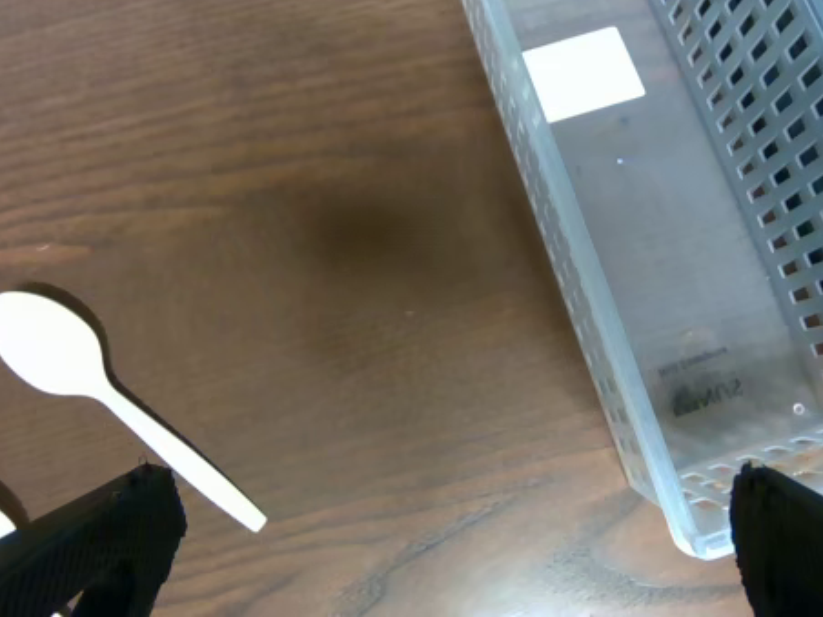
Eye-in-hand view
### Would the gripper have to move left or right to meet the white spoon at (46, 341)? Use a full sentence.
The white spoon at (46, 341) is positioned to the gripper's left.

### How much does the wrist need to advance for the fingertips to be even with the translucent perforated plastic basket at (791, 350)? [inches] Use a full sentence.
The along-axis distance from the fingertips to the translucent perforated plastic basket at (791, 350) works out to 7 inches.

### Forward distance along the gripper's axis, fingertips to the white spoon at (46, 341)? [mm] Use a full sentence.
Along the tool axis, the white spoon at (46, 341) sits beyond the tool tip by 178 millimetres.

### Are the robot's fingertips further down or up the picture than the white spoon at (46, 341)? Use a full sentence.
The robot's fingertips are further down in the picture.

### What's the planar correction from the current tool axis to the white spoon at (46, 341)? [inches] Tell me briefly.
Move 8 inches to the left and 3 inches down.

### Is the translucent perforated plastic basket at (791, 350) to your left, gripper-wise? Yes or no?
No

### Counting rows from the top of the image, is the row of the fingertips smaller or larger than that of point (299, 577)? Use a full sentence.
The row number is smaller for the fingertips.

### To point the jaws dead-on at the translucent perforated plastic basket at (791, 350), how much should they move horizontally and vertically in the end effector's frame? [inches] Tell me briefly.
Move 7 inches to the right and 3 inches down.

